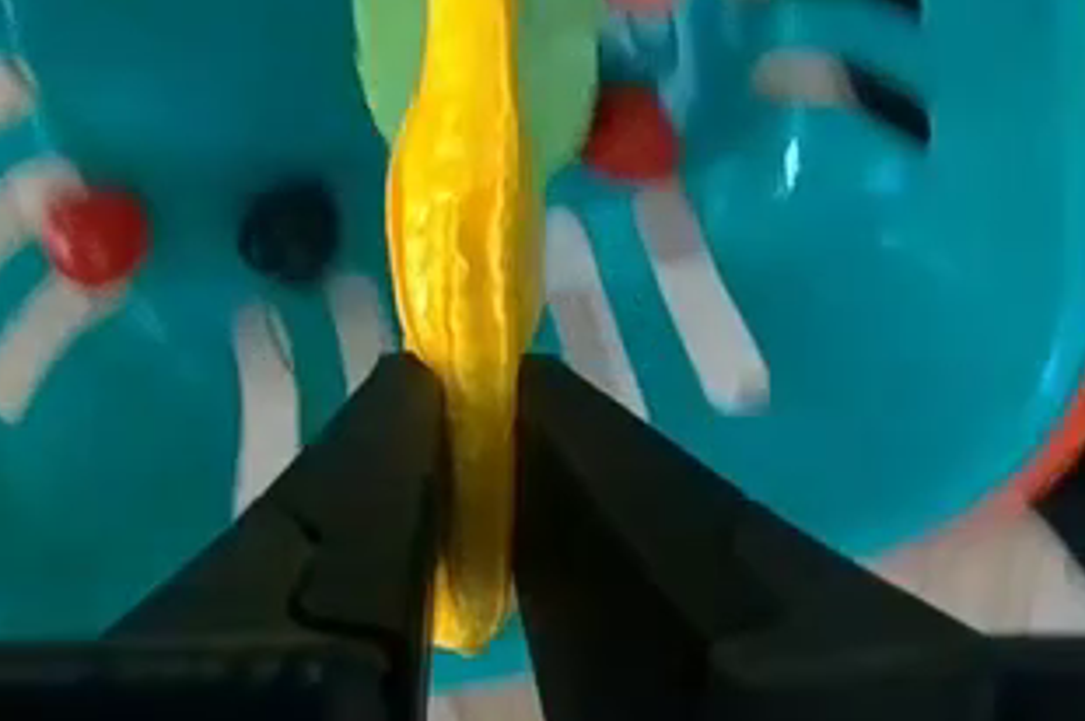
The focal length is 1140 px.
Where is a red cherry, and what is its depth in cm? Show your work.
Position in the image: (92, 222)
Endpoints: (43, 239), (148, 239)
Apparent size = 148 - 43 = 105 px
Real size ≈ 2.4 cm
Distance = focal length * real size / apparent size = 1140 * 2.4 / 105 = 26.1 cm
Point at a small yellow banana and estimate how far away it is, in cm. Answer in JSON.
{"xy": [460, 176], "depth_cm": 10.1}
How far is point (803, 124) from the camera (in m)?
0.263
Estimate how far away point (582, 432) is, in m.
0.087
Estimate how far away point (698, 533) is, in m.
0.070
